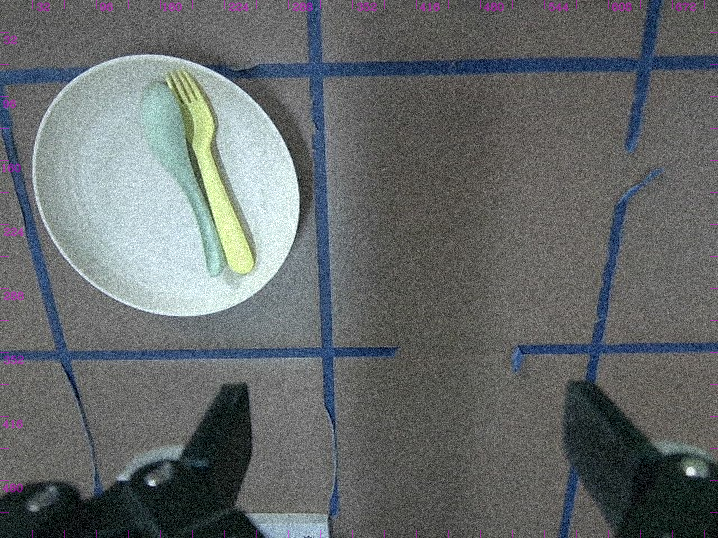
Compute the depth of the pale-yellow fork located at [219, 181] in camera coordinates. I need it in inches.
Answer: 16.0
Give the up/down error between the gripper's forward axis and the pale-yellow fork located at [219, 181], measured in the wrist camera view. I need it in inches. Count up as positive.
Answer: +2.1
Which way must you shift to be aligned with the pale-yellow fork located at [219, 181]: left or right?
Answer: left
